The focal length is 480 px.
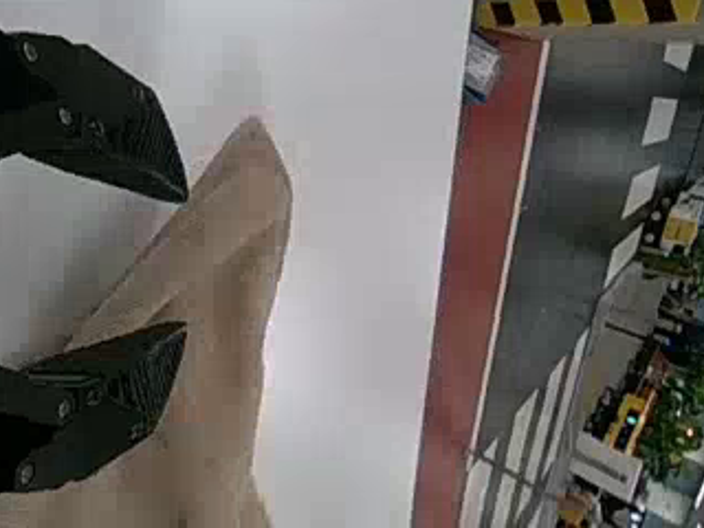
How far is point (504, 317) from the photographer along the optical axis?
338.9cm

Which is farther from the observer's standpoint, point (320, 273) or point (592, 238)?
point (592, 238)

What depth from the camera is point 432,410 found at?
281.8cm

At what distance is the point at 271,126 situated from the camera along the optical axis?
1.127 ft

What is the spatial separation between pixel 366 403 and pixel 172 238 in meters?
0.343

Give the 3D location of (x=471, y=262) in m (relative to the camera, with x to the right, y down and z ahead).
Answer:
(0.671, -0.007, 2.669)

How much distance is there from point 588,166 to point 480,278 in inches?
76.88

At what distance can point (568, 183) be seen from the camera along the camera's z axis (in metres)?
3.729

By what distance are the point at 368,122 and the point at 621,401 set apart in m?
9.030

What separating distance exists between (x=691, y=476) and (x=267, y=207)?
41.240 ft

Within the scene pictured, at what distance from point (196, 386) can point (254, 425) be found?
0.062 m

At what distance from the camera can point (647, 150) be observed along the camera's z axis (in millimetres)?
5932

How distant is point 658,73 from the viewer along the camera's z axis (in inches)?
206.34

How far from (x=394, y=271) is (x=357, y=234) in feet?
0.288

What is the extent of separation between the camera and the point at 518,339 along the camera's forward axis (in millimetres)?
3771

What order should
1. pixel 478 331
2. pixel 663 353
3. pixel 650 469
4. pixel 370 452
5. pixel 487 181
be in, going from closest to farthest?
pixel 370 452, pixel 487 181, pixel 478 331, pixel 650 469, pixel 663 353

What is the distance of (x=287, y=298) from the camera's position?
40.3 cm

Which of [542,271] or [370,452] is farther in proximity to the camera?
[542,271]

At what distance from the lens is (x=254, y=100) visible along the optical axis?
0.327 meters

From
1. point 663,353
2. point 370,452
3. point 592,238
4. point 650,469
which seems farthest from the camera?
point 663,353

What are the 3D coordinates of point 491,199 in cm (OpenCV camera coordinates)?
(77.7, -36.2, 264.7)

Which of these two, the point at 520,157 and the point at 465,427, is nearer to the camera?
the point at 520,157

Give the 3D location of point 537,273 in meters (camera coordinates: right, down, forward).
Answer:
(1.455, 0.077, 3.718)
